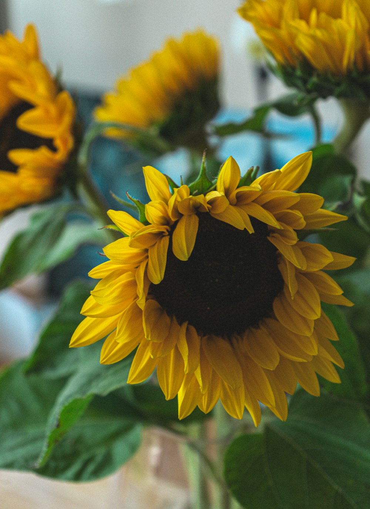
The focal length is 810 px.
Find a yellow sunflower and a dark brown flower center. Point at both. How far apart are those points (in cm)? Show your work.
Yellow sunflower: at (221, 292), depth ≈ 41.0 cm
Dark brown flower center: at (222, 279), depth ≈ 40.7 cm
Offset across the image ≈ 0.7 cm
Depth offset = 41.0 - 40.7 = 0.3 cm
Straight-line distance = √(offset across the image² + depth offset²) = √(0.7² + 0.3²) = 0.8 cm
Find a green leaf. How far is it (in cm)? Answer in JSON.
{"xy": [81, 393], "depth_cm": 42.7}
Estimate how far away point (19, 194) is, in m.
0.501
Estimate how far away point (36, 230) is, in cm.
54.8
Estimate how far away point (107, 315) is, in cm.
37.4
